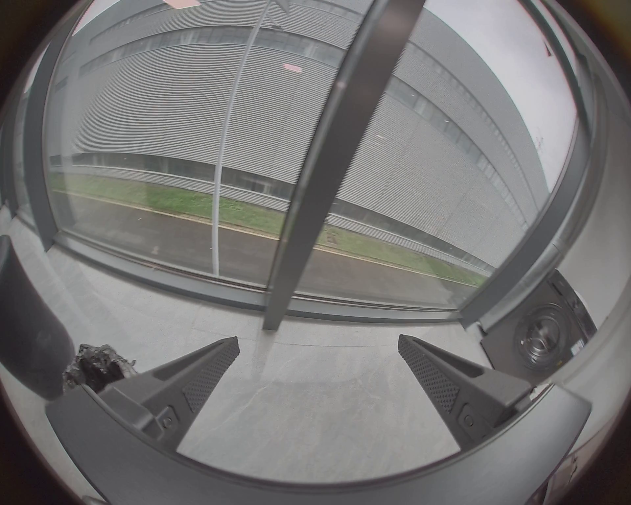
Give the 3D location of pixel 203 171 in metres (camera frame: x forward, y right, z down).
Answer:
(0.405, -0.319, -0.233)

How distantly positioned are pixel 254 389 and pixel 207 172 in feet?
2.21

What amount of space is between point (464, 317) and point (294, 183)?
1.55m

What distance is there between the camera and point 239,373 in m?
0.47

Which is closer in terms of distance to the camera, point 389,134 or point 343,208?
point 389,134

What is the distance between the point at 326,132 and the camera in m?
0.24

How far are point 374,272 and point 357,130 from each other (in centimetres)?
57.7

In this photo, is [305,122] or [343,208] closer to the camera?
[305,122]

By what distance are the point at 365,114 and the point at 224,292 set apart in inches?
27.99

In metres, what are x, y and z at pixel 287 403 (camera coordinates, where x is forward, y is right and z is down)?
(0.440, -0.090, 0.485)

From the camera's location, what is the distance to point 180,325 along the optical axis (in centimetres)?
49.7

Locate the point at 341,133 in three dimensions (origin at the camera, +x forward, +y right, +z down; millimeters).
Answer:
(246, 43, -198)

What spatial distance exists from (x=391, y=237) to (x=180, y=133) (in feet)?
2.47

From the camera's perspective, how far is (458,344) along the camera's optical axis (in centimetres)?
88.3

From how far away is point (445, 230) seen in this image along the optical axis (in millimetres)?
598

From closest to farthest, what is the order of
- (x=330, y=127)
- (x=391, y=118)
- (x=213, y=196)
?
(x=330, y=127)
(x=391, y=118)
(x=213, y=196)

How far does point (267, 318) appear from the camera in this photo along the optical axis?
0.57m

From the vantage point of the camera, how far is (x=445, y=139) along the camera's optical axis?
0.38 metres

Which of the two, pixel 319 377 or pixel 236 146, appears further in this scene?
pixel 319 377

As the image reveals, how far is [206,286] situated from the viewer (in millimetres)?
611

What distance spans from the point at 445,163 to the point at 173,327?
1.09 meters

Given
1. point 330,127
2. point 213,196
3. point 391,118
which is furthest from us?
point 213,196

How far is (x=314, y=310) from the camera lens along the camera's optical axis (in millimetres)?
721
